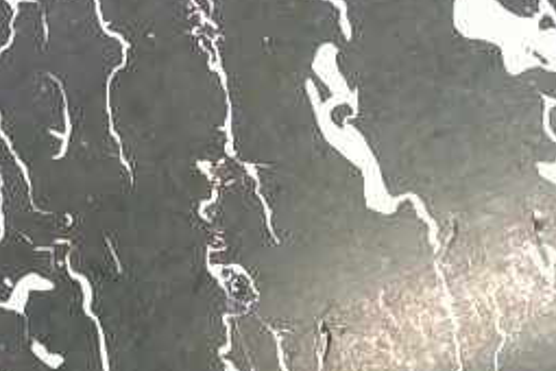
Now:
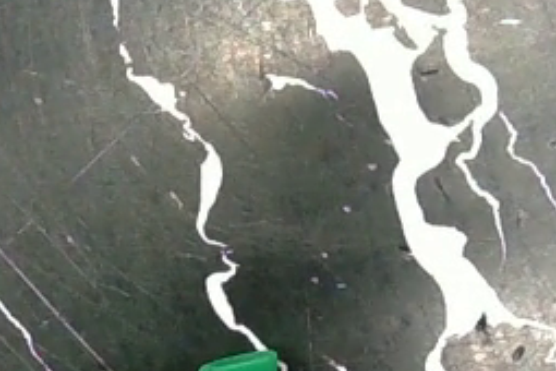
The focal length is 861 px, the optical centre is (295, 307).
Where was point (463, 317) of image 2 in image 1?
out of view
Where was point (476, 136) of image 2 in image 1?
out of view
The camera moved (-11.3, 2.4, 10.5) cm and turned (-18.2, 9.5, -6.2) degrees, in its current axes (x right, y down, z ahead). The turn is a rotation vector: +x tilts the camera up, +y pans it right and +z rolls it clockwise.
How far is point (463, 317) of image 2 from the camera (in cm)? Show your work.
Match in image 1: out of view, so can't triangulate
Depth by eye ≈ 14.8 cm
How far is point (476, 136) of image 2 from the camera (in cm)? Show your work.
Match in image 1: out of view, so can't triangulate
Depth by eye ≈ 14.1 cm
